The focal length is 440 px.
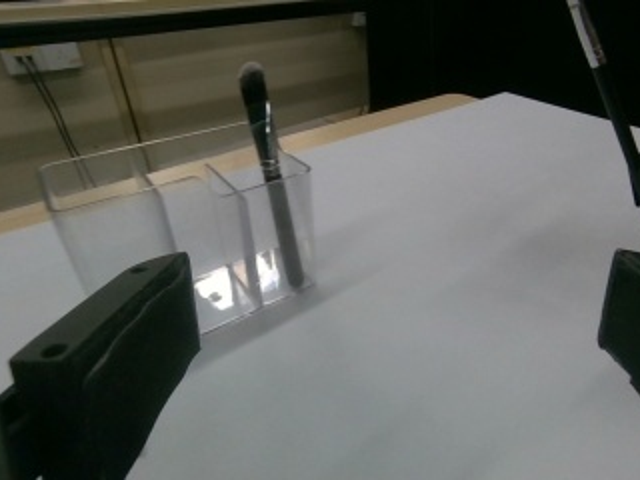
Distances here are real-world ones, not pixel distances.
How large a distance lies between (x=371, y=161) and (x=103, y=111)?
117.8 cm

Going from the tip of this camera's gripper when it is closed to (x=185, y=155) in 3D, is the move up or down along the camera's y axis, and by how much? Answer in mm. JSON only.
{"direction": "up", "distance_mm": 58}

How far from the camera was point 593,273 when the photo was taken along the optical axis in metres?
0.294

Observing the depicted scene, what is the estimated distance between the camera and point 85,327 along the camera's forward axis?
2.65 inches

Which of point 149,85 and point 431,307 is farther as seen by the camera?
point 149,85

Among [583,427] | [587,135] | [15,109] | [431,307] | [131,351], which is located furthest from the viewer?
[15,109]

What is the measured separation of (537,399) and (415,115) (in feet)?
1.665

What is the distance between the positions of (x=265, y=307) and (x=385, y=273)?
3.43 inches

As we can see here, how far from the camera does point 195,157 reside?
0.269 m

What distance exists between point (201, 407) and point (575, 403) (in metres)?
0.191

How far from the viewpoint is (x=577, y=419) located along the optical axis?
20.4 centimetres

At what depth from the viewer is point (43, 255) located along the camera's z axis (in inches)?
13.53

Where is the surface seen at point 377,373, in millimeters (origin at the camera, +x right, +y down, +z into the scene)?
(31, 72, 234)

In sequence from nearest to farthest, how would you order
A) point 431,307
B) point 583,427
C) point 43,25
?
1. point 583,427
2. point 431,307
3. point 43,25

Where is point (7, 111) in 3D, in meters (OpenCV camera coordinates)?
(-0.828, -0.343, 1.216)

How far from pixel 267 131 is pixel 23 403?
23.0 cm

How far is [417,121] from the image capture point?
1.844 ft

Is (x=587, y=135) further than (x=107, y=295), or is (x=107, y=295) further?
(x=587, y=135)

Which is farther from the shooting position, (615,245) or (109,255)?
(615,245)

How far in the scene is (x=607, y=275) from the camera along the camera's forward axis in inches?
11.49

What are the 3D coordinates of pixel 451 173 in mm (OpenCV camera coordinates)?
(134, -68, 433)

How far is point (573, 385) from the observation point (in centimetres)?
22.0

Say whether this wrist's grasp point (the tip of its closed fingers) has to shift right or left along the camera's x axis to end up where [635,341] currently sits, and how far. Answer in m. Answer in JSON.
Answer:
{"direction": "right", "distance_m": 0.037}

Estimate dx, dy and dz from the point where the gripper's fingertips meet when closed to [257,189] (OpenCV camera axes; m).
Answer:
(-0.052, -0.035, 0.123)

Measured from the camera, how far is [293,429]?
21.0 centimetres

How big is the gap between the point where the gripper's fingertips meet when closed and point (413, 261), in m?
0.209

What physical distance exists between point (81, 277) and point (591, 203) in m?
0.393
